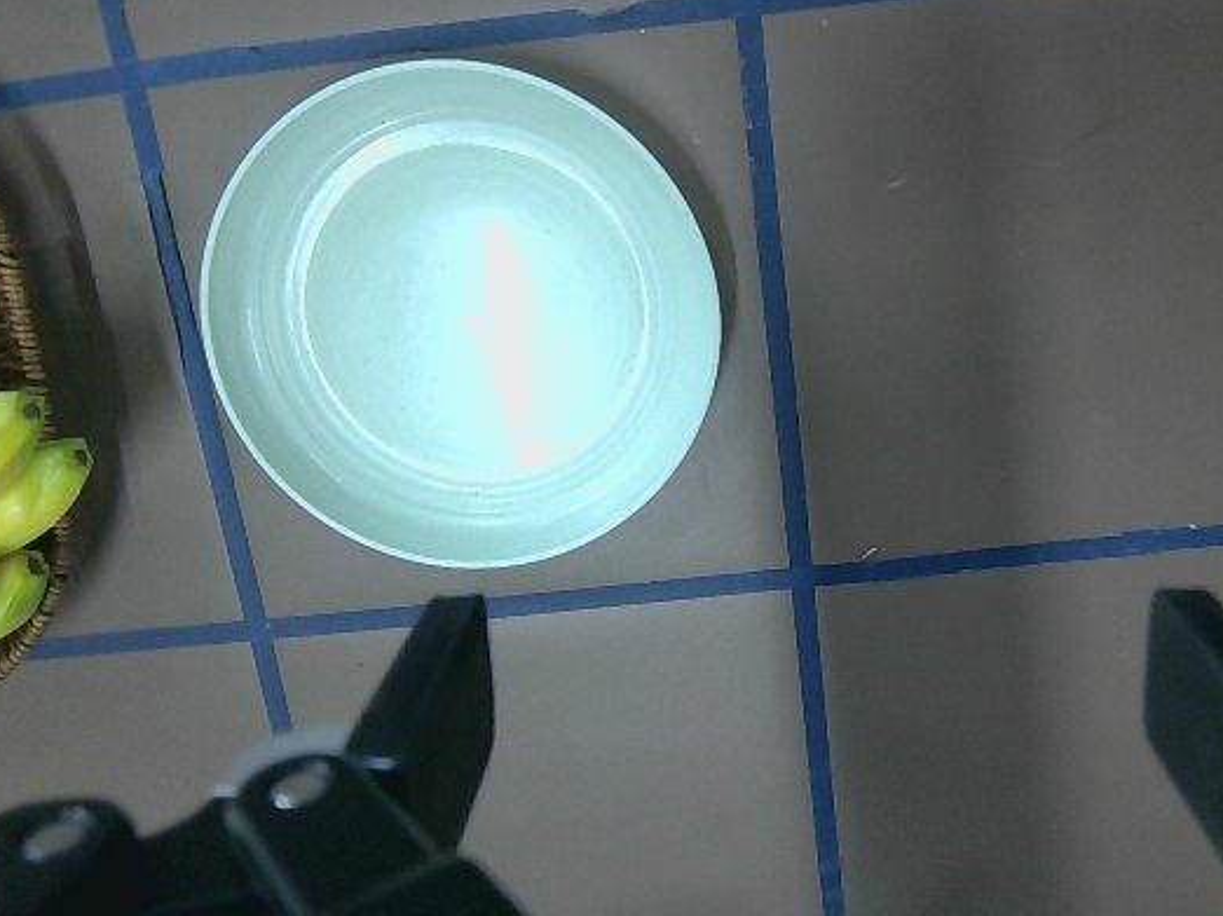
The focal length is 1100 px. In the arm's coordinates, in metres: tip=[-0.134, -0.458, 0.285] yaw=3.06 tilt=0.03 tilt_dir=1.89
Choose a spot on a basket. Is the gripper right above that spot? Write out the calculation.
Basket: at (3, 324)
Going straight down, the gripper lands at: (774, 280)
Offset right in the picture ≈ -0.301 m
Offset up in the picture ≈ -0.011 m
Picture right, in the arm's axes = (cos(yaw), sin(yaw)) = (cos(3.06), sin(3.06)) = (-0.997, 0.082)
Picture up, in the arm's axes = (-sin(yaw), cos(yaw)) = (-0.082, -0.997)
Move = offset right × picture right + offset up × picture up = -0.301 × (-0.997, 0.082) + (-0.011) × (-0.082, -0.997) = (0.301, -0.014) m
Target = tip + move = (-0.134, -0.458) + (0.301, -0.014) = (0.167, -0.472) m
Distance to move = √(0.301² + (-0.014)²) = 0.301 m
Lined up (within 0.02 m)? 0.301 ≥ 0.02, so no
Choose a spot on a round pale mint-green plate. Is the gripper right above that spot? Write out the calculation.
Round pale mint-green plate: at (462, 301)
Going straight down, the gripper lands at: (774, 280)
Offset right in the picture ≈ -0.124 m
Offset up in the picture ≈ -0.006 m
Picture right, in the arm's axes = (cos(yaw), sin(yaw)) = (cos(3.06), sin(3.06)) = (-0.997, 0.082)
Picture up, in the arm's axes = (-sin(yaw), cos(yaw)) = (-0.082, -0.997)
Move = offset right × picture right + offset up × picture up = -0.124 × (-0.997, 0.082) + (-0.006) × (-0.082, -0.997) = (0.124, -0.004) m
Target = tip + move = (-0.134, -0.458) + (0.124, -0.004) = (-0.010, -0.462) m
Distance to move = √(0.124² + (-0.004)²) = 0.124 m
Lined up (within 0.02 m)? 0.124 ≥ 0.02, so no
